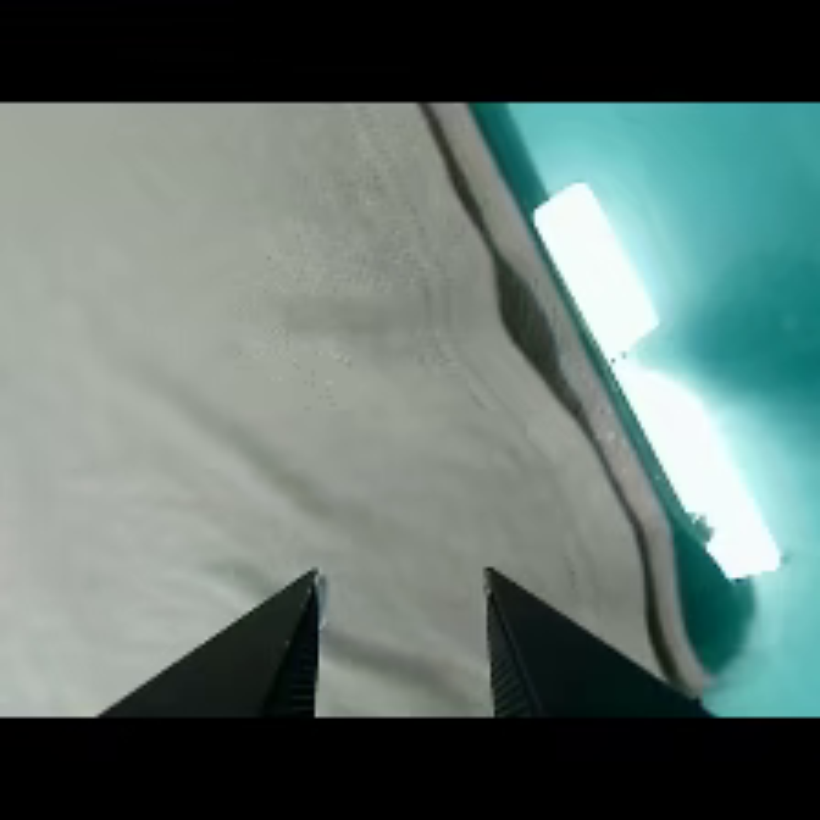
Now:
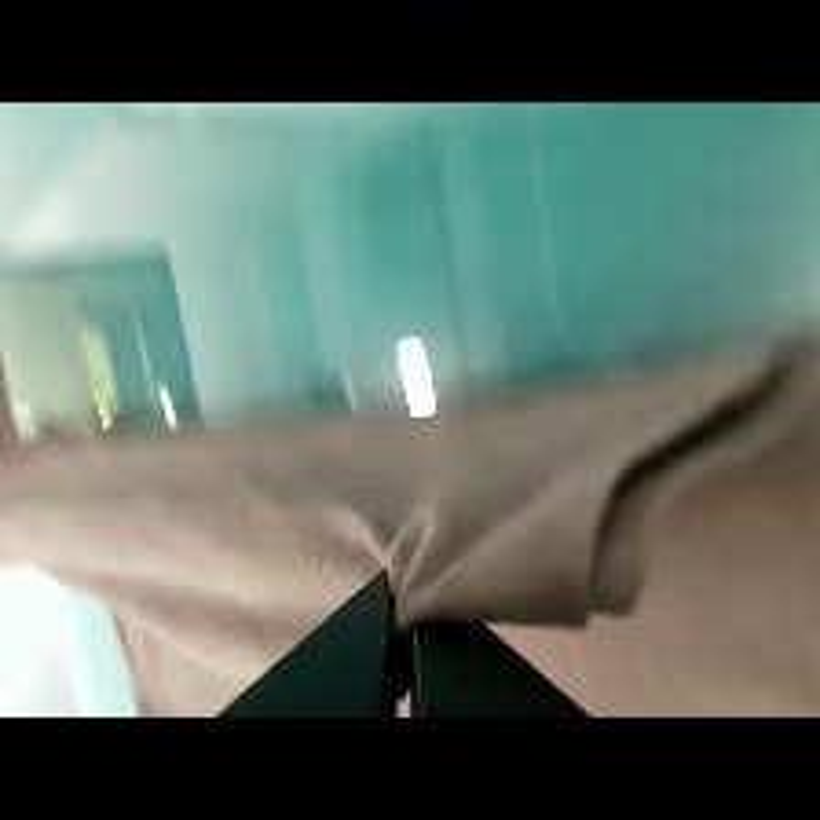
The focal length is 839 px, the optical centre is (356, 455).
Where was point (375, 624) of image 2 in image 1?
on the gripper
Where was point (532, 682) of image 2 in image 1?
on the gripper
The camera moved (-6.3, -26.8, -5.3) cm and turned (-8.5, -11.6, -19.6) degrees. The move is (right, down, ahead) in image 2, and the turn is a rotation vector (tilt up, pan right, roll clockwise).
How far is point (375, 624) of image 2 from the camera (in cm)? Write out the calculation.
Same point in image 1: it moves with the camera, so can't triangulate
Depth by eye ≈ 16.2 cm
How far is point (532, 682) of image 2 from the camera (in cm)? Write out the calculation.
Same point in image 1: it moves with the camera, so can't triangulate
Depth by eye ≈ 13.5 cm
